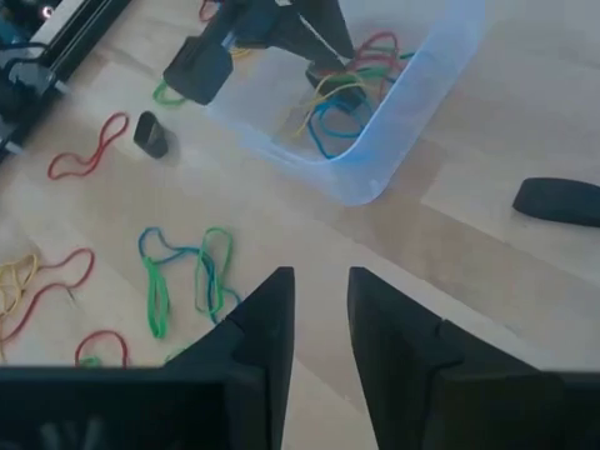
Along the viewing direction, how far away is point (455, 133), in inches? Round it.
12 in.

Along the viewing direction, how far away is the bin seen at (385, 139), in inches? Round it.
11 in.

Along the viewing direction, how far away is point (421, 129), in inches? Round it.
13 in.

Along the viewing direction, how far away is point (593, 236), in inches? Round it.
10 in.

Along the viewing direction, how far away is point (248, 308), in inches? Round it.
3 in.

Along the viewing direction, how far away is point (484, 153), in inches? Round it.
12 in.

